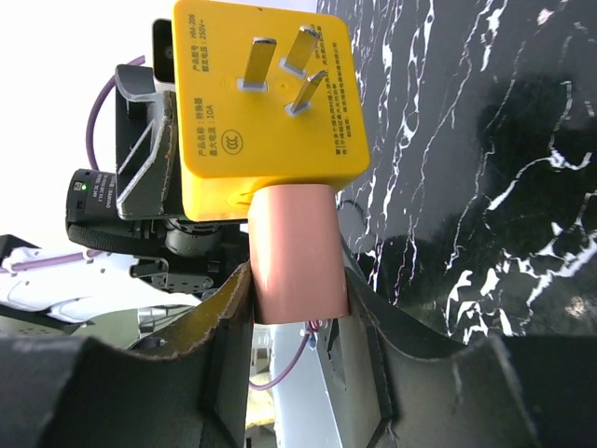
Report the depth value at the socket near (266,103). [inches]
I'd say 4 inches.
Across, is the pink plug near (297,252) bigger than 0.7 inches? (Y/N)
Y
